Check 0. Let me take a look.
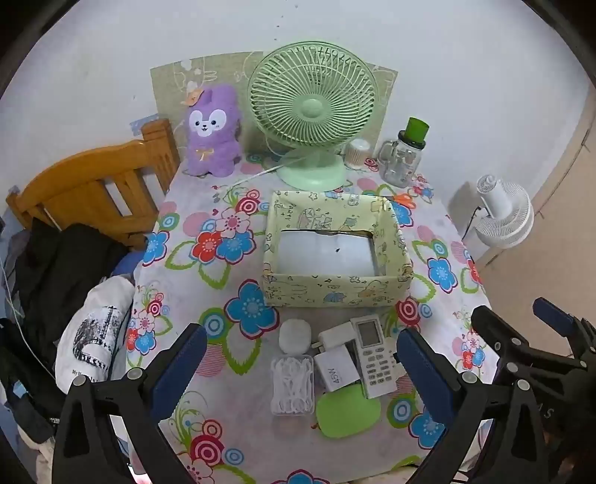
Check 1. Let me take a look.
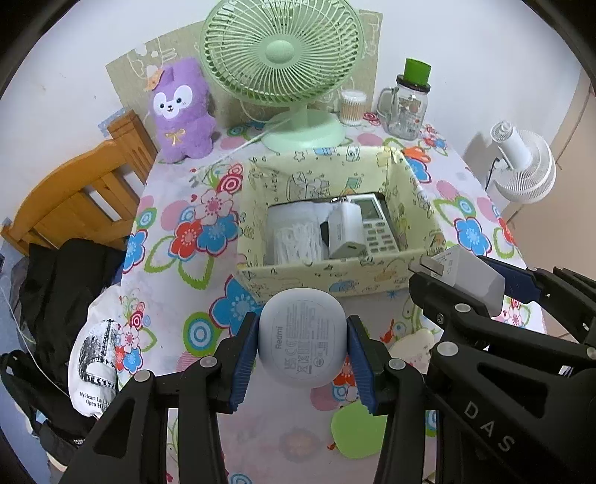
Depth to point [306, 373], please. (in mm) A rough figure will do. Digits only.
100

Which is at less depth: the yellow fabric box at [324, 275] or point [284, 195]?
yellow fabric box at [324, 275]

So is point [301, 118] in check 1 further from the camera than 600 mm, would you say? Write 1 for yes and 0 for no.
0

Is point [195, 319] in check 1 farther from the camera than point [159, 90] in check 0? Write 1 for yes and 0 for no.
0

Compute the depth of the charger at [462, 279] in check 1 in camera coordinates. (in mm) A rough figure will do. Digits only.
94

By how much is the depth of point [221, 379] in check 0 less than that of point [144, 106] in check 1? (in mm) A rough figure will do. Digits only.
66

